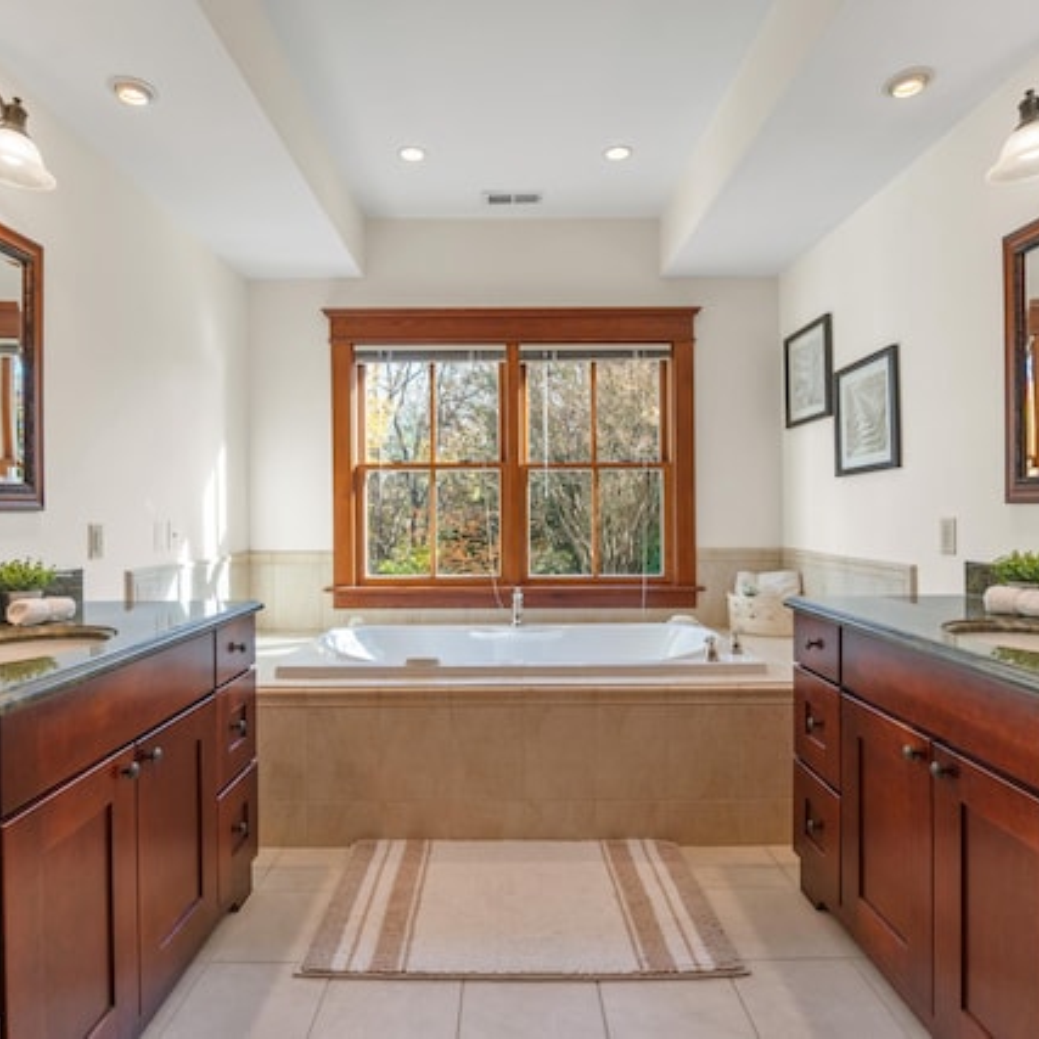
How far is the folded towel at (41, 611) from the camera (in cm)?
176.4
